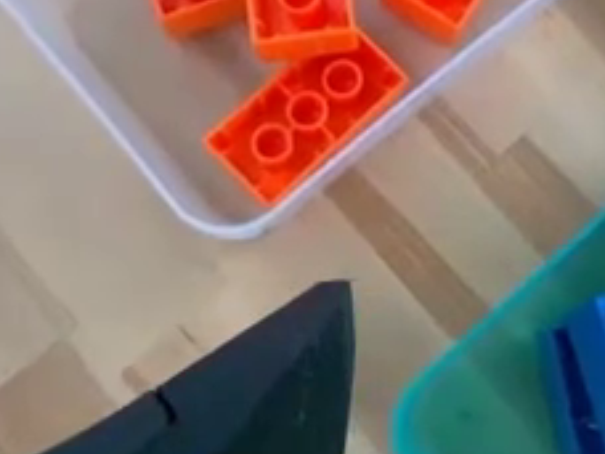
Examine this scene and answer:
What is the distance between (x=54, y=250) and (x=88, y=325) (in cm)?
2.8

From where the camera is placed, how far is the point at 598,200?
0.308 meters

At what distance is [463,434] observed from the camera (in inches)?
11.74

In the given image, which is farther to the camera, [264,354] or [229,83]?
[229,83]

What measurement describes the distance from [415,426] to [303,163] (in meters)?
0.098

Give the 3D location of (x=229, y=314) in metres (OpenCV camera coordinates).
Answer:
(-0.023, 0.029, 0.307)

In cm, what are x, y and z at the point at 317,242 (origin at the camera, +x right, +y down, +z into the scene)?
(0.6, 0.5, 31.0)

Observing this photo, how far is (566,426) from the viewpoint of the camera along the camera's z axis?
0.912 ft

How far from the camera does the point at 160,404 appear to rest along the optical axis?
7.7cm

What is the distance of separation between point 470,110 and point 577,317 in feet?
0.292

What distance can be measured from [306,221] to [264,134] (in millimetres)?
37

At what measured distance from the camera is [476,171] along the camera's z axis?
1.022 feet

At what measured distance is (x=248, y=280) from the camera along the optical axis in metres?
0.308

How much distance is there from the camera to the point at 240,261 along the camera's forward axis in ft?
1.015

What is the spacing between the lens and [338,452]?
0.099 metres

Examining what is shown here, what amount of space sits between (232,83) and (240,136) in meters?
0.030

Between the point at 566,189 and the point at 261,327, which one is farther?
the point at 566,189

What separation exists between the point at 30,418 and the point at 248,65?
13.8 centimetres

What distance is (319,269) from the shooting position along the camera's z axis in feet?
1.011

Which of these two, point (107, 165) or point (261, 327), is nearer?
point (261, 327)

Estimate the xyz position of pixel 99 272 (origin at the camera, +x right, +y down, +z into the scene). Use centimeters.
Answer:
(-6.6, 1.4, 31.0)
